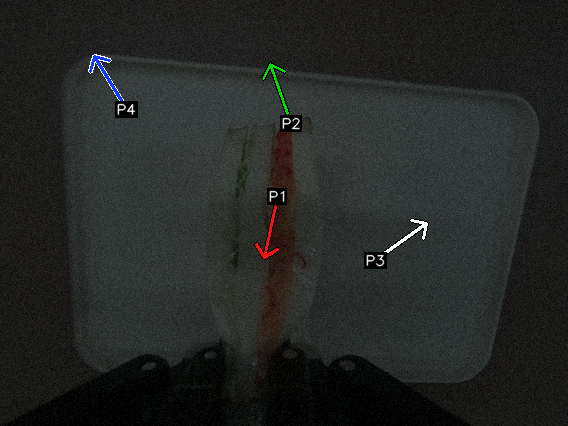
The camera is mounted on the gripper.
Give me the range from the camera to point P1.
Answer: 5.2 in
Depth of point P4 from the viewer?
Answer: 10.3 in
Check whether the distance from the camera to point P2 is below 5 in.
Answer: no
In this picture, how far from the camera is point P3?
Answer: 11.9 in
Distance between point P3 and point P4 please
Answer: 11.9 in
